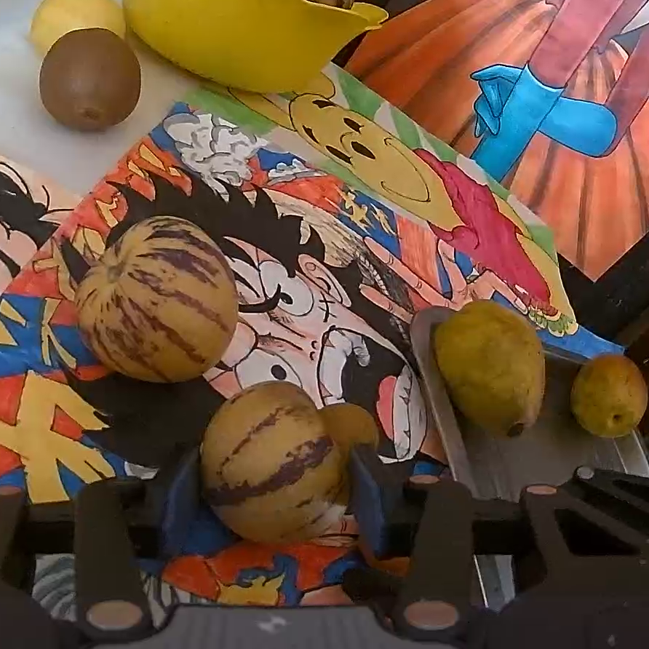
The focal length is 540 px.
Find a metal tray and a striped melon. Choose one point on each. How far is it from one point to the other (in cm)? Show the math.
Metal tray: pixel (546, 456), depth ≈ 27.2 cm
Striped melon: pixel (274, 463), depth ≈ 13.7 cm
Difference in the image plane ≈ 15.8 cm
Depth difference = 27.2 - 13.7 = 13.5 cm
Distance = sqrt(difference in the image plane^2 + depth difference^2) = sqrt(15.8^2 + 13.5^2) = 20.8 cm
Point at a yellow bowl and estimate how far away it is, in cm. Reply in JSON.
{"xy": [225, 19], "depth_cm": 30.5}
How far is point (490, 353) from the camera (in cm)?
23.4
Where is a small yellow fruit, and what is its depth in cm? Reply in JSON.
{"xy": [609, 396], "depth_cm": 27.7}
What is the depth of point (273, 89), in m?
0.378
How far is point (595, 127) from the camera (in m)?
0.692
